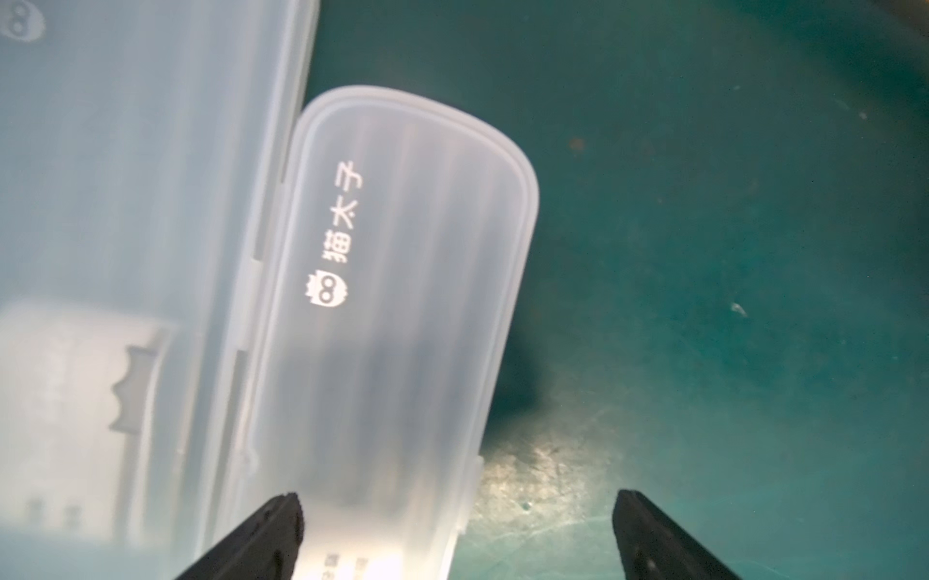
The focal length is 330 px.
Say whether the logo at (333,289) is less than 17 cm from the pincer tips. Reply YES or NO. YES
